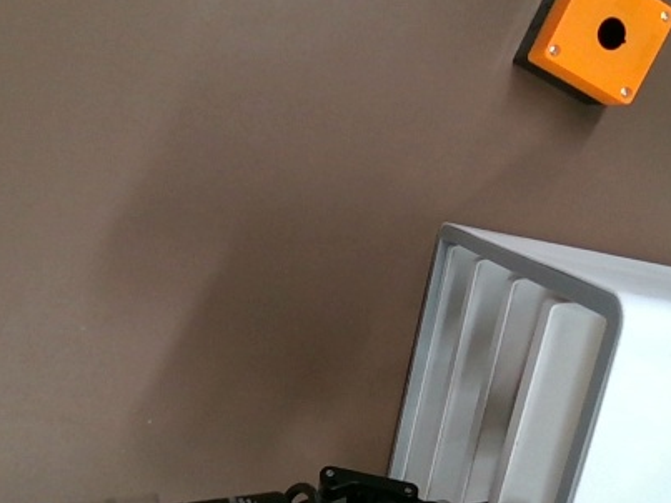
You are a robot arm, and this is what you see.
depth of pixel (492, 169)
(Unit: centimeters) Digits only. 53.1
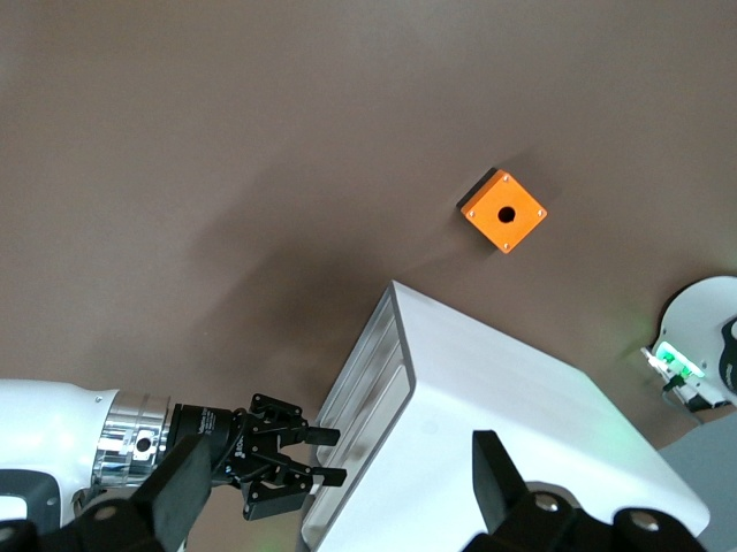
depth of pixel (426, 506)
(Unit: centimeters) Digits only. 42.8
